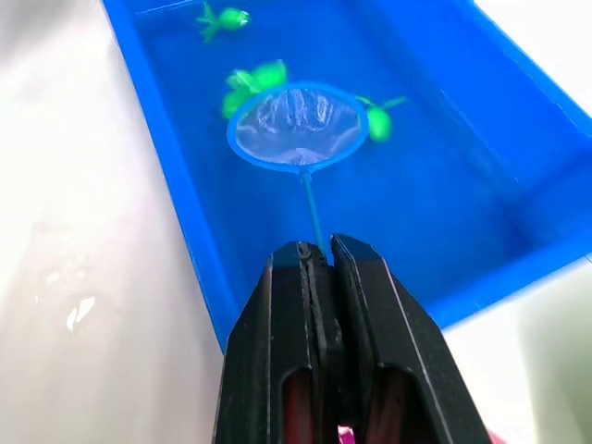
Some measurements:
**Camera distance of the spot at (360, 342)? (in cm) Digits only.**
6.1

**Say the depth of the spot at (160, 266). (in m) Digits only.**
0.225

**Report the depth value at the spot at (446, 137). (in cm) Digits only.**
23.2

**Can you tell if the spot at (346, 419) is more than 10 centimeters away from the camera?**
no

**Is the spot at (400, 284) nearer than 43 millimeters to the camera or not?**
no

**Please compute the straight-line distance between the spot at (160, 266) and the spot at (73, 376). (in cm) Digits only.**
7.4

